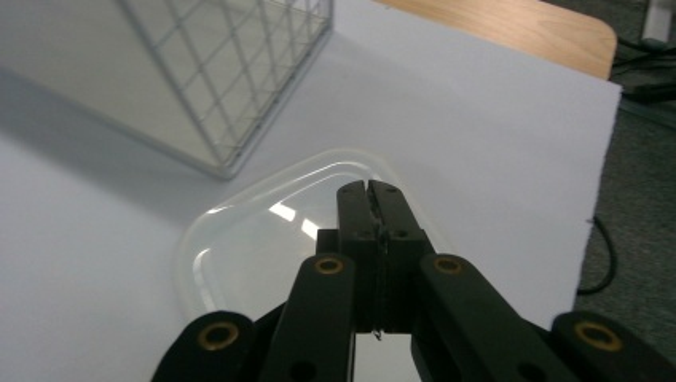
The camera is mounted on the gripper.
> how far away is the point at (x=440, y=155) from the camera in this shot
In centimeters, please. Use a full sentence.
From where the picture was taken, the point at (x=440, y=155) is about 25 centimetres away.
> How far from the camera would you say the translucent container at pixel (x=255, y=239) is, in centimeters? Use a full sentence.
In this image, the depth of the translucent container at pixel (x=255, y=239) is roughly 23 centimetres.
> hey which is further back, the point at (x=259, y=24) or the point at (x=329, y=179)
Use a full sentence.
Between the point at (x=259, y=24) and the point at (x=329, y=179), the more distant from the lens is the point at (x=259, y=24).
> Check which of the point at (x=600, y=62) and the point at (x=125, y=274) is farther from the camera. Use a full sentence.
Of the pair the point at (x=600, y=62) and the point at (x=125, y=274), the one farther out is the point at (x=600, y=62).
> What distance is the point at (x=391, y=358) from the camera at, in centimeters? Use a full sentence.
The estimated depth of the point at (x=391, y=358) from the camera is 20 centimetres.
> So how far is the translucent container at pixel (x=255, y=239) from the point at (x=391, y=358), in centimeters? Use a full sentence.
The estimated distance from the point at (x=391, y=358) to the translucent container at pixel (x=255, y=239) is 11 centimetres.
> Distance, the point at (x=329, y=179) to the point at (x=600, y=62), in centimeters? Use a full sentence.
The vector from the point at (x=329, y=179) to the point at (x=600, y=62) has a length of 26 centimetres.
